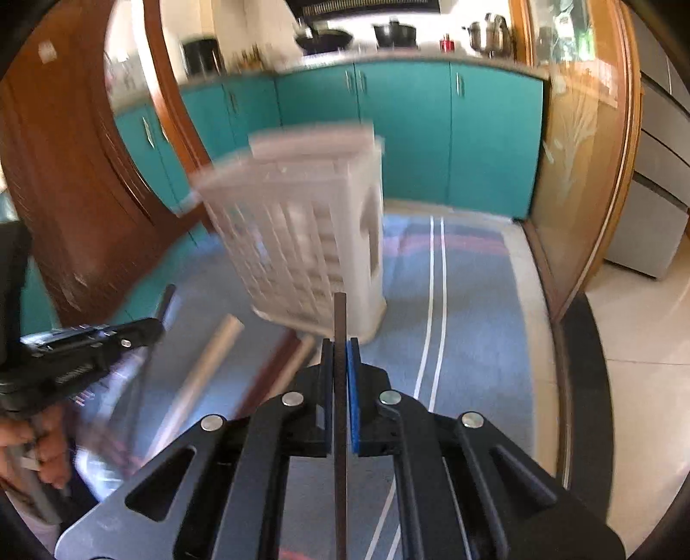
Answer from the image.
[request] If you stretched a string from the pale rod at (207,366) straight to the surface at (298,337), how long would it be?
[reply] approximately 10.5 centimeters
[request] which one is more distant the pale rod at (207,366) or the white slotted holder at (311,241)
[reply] the pale rod
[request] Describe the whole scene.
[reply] A black gripper holds a thin dark stick upright in front of a white slotted container on a blue striped cloth. More sticks lie on the cloth, and a hand holding another black device shows at the left. Behind are teal cabinets with pots and pans on the counter, and a wood-framed glass panel stands to the right.
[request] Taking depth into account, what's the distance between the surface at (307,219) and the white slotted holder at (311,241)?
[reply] approximately 1.6 centimeters
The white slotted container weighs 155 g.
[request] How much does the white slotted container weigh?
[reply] 155 g
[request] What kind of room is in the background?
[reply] A kitchen
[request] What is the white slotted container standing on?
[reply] A blue striped cloth
